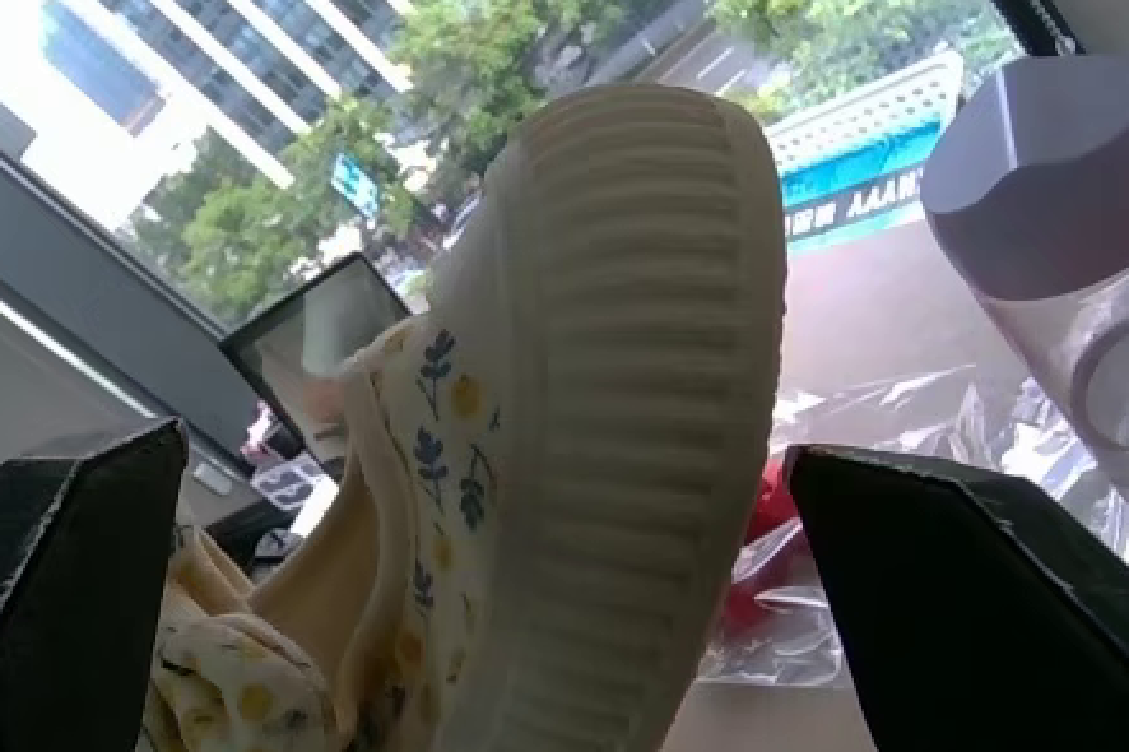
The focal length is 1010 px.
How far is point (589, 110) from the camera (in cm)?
10.4
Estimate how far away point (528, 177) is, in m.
0.102
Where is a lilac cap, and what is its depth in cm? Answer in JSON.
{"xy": [1064, 172], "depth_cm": 24.8}
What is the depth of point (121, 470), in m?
0.081
